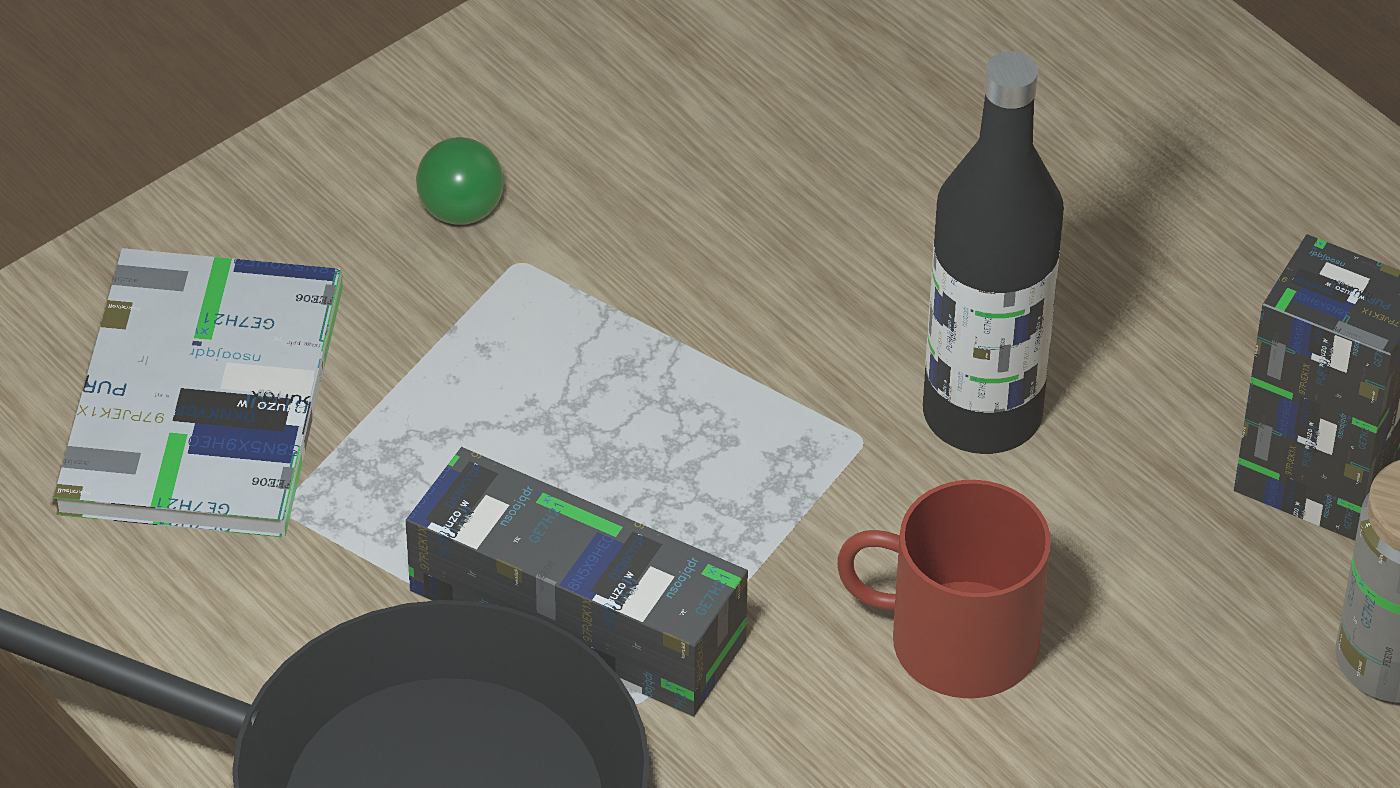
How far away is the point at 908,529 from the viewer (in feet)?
8.72

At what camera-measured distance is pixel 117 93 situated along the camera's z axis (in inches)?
156.98

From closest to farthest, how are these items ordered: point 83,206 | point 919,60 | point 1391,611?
point 1391,611, point 919,60, point 83,206

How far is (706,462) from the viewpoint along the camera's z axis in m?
2.80

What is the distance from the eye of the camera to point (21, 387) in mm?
2838

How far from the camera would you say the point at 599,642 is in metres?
2.67

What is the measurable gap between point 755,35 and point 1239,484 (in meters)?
0.50

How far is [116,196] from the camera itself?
3.91m

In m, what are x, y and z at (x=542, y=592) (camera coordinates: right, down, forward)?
(-0.093, 0.117, 2.661)

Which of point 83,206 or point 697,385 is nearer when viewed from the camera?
point 697,385

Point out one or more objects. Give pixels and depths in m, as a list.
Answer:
- ball (459, 180): 2.890 m
- box (581, 576): 2.653 m

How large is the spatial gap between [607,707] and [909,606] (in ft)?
0.61

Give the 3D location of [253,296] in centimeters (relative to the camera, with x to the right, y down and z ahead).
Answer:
(-28.4, -6.2, 286.6)

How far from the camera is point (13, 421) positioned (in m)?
2.82

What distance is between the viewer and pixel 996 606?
2.62 metres

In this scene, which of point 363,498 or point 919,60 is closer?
point 363,498

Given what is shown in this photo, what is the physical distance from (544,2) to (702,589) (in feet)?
1.89

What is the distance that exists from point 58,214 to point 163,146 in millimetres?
118
